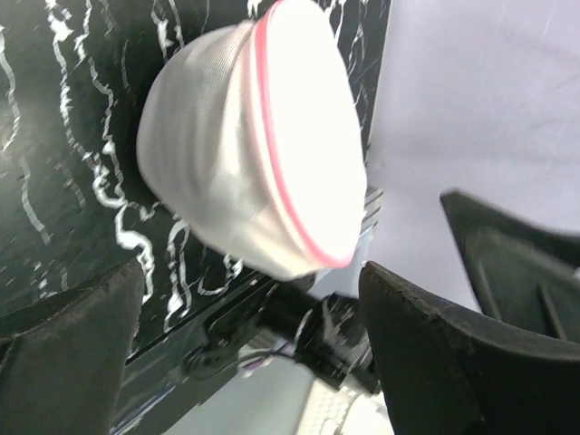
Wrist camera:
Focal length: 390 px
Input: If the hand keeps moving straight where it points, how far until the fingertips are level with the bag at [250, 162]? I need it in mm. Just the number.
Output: 58
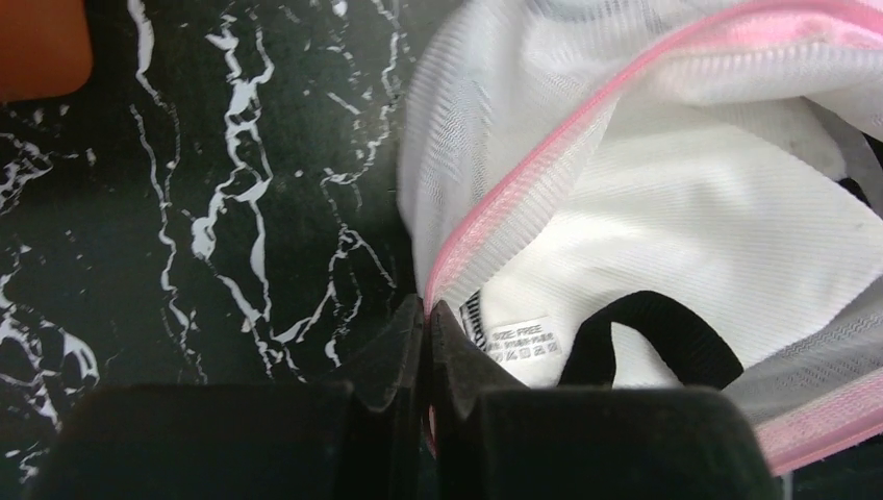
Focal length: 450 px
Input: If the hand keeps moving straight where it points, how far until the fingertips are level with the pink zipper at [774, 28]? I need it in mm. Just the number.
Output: 59
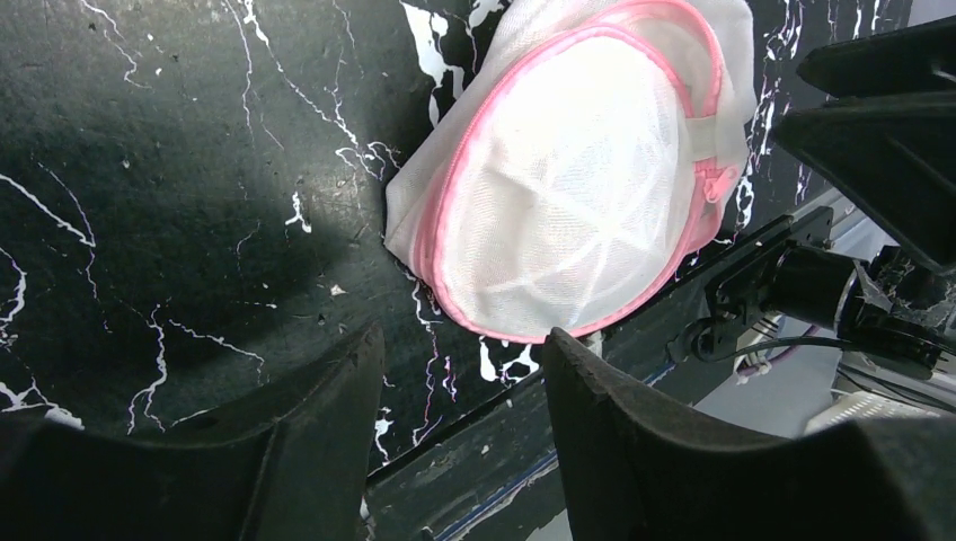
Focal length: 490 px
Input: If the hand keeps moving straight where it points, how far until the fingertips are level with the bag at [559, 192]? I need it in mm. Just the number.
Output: 63
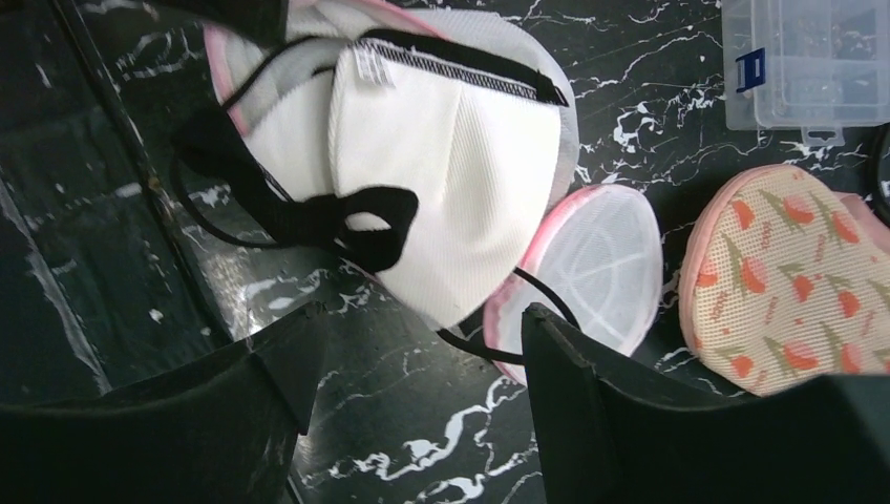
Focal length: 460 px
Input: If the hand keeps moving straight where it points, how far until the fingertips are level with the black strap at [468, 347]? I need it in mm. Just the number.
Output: 74
